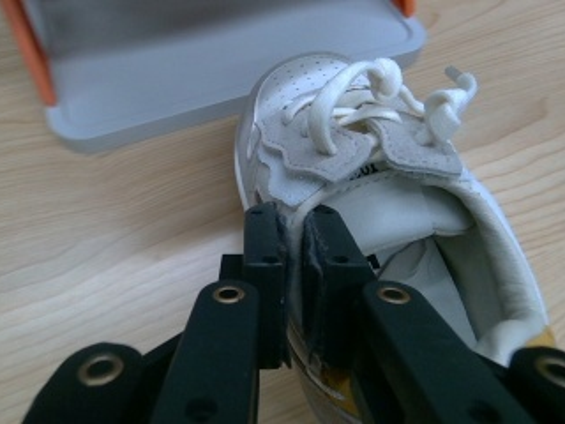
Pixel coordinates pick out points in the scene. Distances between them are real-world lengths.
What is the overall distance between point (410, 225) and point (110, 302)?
0.13 m

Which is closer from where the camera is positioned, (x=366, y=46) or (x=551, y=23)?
(x=366, y=46)

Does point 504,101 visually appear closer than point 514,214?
No

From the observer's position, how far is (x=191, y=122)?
219mm

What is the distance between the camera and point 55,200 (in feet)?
0.62

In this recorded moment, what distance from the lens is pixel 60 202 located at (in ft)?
0.62

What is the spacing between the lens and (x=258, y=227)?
94 mm

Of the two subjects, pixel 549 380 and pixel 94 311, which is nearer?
pixel 549 380

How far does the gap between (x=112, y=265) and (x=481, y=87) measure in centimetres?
24.7

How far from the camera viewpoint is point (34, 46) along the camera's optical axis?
0.629 feet

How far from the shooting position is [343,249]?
84mm

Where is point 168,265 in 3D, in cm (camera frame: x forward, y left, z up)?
(18.0, 5.5, -2.6)

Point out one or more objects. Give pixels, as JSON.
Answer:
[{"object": "laces", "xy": [369, 98]}]

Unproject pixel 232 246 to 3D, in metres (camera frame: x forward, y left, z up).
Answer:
(0.188, 0.025, -0.017)

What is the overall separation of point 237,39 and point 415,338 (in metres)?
0.23

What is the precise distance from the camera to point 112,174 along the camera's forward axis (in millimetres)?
201

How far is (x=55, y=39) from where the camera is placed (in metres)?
0.23

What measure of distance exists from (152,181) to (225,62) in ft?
0.30
